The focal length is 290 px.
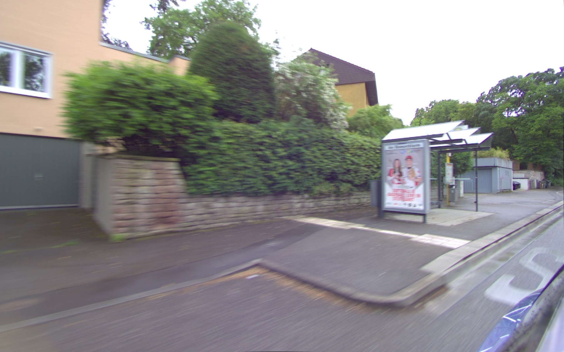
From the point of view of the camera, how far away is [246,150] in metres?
7.89

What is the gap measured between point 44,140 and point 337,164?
9.53 meters

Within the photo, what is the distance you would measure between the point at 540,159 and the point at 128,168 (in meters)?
54.0

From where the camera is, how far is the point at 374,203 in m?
9.20

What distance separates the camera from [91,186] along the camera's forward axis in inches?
358

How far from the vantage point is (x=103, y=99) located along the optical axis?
5993 millimetres

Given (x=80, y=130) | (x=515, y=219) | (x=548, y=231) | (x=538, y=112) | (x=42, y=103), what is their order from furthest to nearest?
(x=538, y=112) → (x=42, y=103) → (x=515, y=219) → (x=548, y=231) → (x=80, y=130)

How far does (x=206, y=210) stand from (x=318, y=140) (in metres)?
4.52

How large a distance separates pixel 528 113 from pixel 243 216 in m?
50.7

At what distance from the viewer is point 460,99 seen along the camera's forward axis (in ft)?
191

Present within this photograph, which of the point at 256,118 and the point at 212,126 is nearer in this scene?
the point at 212,126

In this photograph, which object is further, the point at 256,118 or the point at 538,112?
the point at 538,112

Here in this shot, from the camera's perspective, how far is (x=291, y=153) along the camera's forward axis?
880cm

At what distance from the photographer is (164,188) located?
664 centimetres

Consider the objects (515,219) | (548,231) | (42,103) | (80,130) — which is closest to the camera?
(80,130)

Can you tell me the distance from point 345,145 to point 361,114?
2.82 meters

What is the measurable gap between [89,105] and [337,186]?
26.1 feet

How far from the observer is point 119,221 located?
6.04 m

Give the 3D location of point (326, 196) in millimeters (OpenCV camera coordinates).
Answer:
(1729, 832, 10372)

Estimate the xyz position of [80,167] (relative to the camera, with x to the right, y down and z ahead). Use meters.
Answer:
(-6.69, -0.15, 9.84)

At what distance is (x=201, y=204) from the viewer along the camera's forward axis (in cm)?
719

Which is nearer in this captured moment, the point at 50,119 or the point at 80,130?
the point at 80,130

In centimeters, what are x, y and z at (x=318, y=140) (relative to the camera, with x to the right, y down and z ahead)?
(136, -103, 984)
